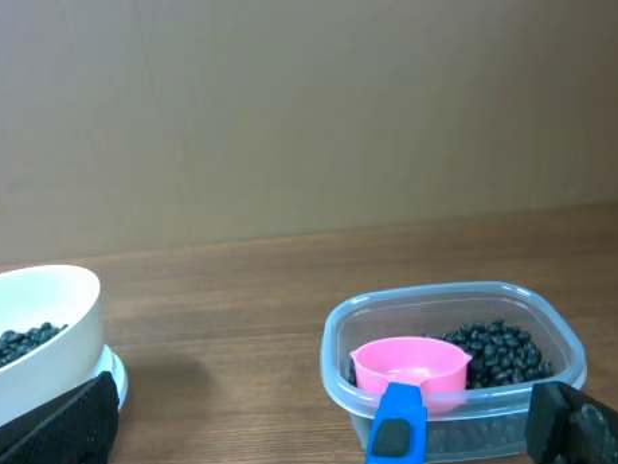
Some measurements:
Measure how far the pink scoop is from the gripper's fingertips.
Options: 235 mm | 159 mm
235 mm

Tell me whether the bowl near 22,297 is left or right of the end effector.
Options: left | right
left

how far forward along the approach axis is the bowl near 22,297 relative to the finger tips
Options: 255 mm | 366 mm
255 mm

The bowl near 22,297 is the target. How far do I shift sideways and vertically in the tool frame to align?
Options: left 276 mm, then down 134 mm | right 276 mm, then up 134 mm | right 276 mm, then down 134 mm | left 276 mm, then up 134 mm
left 276 mm, then down 134 mm

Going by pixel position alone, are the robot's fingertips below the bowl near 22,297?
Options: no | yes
yes

